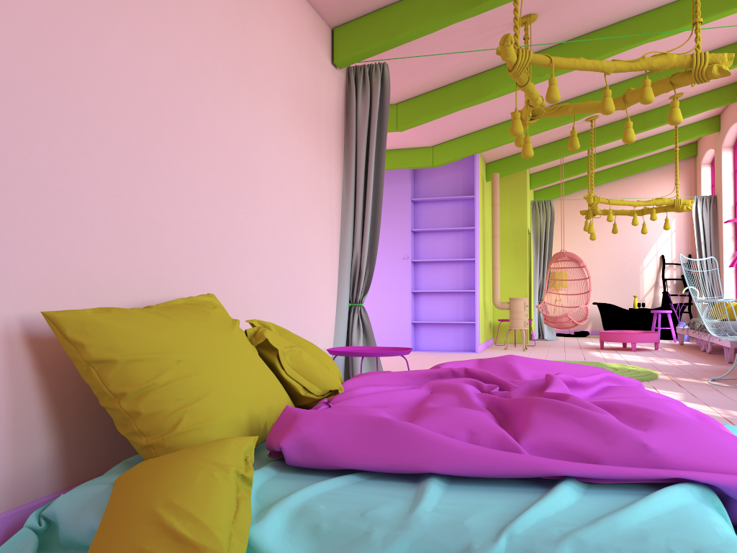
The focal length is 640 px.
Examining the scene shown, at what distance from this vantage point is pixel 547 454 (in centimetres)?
199

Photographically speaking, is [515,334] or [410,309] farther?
[515,334]

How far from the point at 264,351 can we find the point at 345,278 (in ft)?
7.97

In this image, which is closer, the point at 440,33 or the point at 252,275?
the point at 252,275

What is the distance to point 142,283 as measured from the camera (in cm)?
274

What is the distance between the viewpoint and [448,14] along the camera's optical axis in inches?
188

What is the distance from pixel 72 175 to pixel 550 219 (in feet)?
37.3

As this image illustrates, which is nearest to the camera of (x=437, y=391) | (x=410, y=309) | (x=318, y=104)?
(x=437, y=391)

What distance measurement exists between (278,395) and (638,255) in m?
13.0

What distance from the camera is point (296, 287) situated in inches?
171

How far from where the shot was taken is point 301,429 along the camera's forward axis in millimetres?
2067

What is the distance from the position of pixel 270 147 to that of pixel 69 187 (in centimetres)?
177

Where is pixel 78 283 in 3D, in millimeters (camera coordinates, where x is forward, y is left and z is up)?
(2380, 1083, 2)

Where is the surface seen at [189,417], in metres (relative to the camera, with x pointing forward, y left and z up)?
(2.08, 0.58, -0.44)

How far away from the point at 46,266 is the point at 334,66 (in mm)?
3434

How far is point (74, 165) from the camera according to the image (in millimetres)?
2367

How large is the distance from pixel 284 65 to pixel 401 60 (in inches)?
80.3

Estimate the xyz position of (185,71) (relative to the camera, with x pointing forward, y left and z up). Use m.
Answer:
(3.07, 0.88, 1.02)

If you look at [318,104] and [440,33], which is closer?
[318,104]

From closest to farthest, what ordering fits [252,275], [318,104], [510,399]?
1. [510,399]
2. [252,275]
3. [318,104]

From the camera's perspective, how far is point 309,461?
6.74ft

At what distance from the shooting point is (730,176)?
11406mm

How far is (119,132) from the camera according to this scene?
261 cm
